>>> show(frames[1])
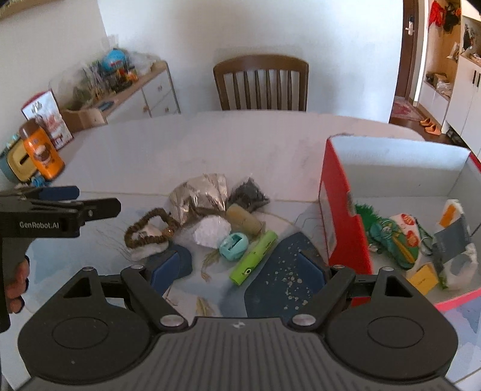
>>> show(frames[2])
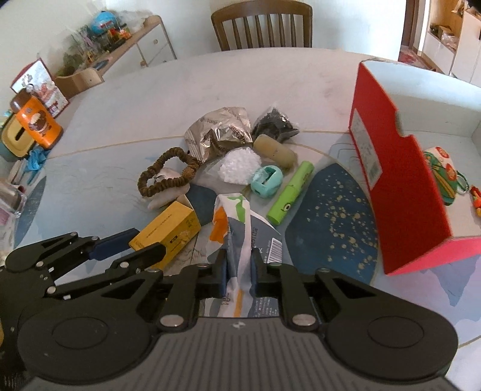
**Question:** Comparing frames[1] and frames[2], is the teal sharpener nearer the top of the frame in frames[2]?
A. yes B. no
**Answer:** A.

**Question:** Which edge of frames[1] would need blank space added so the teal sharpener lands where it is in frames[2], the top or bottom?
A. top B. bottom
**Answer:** B.

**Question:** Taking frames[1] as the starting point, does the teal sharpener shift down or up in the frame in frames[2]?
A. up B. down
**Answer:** A.

